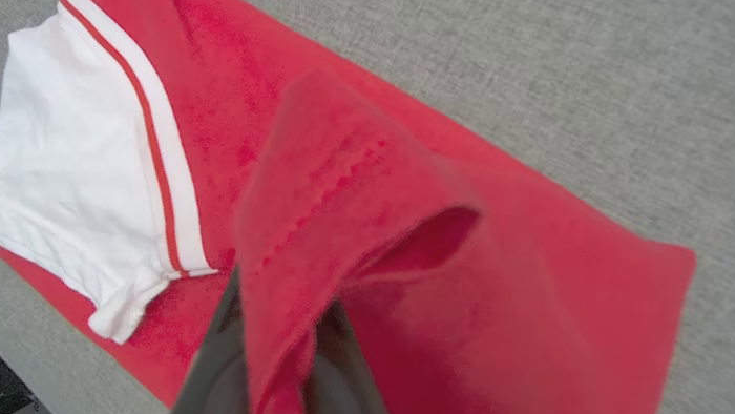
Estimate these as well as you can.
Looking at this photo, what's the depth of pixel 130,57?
It's 195 millimetres away.

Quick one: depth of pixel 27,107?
It's roughly 203 millimetres from the lens.

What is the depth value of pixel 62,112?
The depth is 194 millimetres.

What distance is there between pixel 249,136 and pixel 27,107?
Straight line: 108 millimetres.

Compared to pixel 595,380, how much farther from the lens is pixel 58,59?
39 millimetres.

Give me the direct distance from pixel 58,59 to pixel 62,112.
Just about 25 millimetres.

